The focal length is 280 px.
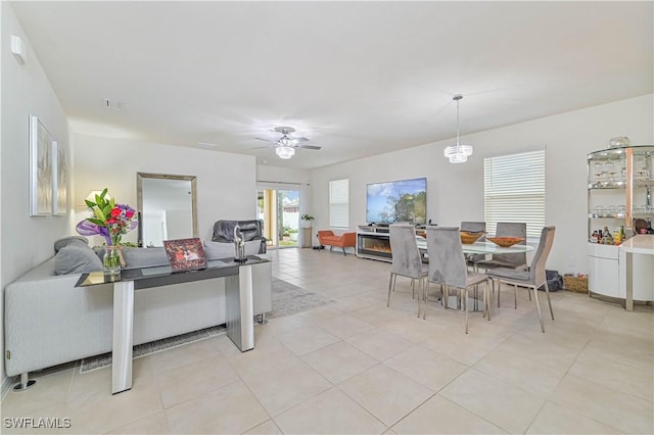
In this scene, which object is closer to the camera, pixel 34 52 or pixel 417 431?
pixel 417 431

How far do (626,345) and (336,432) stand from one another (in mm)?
2689

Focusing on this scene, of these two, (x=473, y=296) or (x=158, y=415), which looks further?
(x=473, y=296)

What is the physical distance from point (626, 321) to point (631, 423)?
2051 millimetres

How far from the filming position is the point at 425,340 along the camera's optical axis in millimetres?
2580

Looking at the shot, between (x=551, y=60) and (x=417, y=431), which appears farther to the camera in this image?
(x=551, y=60)

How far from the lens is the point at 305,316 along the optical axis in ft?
10.5

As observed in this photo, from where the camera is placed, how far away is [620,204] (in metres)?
3.83

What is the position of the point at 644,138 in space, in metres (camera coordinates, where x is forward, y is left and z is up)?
(3.66, -4.08, 1.02)

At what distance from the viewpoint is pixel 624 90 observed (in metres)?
3.47

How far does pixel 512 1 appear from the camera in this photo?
200 centimetres

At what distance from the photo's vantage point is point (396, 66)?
288 centimetres

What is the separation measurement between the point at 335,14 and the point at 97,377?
10.4 ft

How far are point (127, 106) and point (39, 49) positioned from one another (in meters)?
1.42

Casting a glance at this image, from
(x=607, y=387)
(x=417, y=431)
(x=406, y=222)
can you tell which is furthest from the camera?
(x=406, y=222)

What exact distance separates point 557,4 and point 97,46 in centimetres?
373

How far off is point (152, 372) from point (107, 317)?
556 millimetres

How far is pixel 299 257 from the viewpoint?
7.50m

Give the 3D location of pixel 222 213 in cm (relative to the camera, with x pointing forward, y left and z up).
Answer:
(704, 259, 9)

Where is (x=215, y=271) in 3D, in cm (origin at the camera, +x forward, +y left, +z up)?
(231, 91, -43)

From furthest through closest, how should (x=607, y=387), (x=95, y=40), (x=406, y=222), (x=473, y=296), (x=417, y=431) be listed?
(x=406, y=222) > (x=473, y=296) > (x=95, y=40) > (x=607, y=387) > (x=417, y=431)

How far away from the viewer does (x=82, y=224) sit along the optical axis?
2.68 metres

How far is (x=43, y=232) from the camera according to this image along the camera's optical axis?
290 cm
